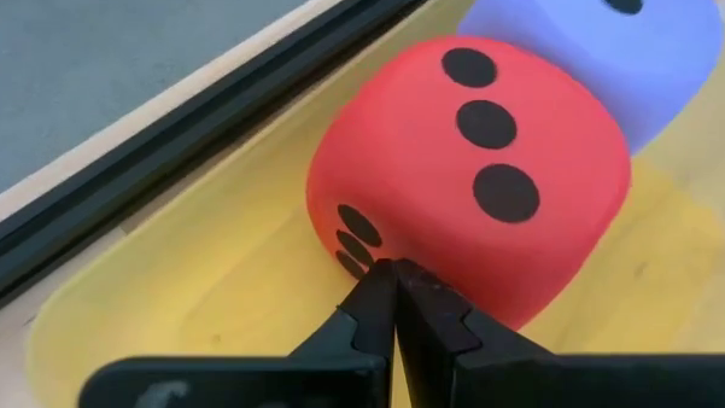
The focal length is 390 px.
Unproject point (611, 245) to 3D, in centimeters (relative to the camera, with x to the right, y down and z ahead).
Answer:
(12.4, 2.1, 19.4)

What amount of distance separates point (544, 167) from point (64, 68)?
1.436m

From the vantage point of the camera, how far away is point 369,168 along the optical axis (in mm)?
104

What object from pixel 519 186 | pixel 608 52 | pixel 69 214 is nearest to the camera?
pixel 519 186

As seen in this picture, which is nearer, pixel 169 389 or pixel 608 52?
pixel 169 389

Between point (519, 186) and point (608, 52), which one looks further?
point (608, 52)

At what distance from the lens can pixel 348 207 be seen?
117mm

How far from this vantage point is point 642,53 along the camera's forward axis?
12.1 cm

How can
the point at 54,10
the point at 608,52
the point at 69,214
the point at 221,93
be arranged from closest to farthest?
the point at 608,52 < the point at 69,214 < the point at 221,93 < the point at 54,10

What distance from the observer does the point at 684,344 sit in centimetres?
18.1

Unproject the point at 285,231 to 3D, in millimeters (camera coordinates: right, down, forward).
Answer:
(-35, 12, 179)

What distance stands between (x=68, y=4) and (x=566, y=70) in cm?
158.6

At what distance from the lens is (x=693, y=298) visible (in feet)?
0.621

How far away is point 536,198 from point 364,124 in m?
0.048

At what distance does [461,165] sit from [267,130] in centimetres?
12.0

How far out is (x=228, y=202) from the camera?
18.0cm

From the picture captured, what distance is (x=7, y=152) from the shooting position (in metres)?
1.026

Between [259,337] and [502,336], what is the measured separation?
0.124 m

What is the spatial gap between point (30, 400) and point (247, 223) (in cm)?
10.3

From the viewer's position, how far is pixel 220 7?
127.4 centimetres

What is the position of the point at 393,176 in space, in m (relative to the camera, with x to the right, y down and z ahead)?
(0.008, -0.007, 0.100)

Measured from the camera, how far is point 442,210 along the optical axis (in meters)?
0.097

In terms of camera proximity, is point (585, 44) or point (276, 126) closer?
point (585, 44)
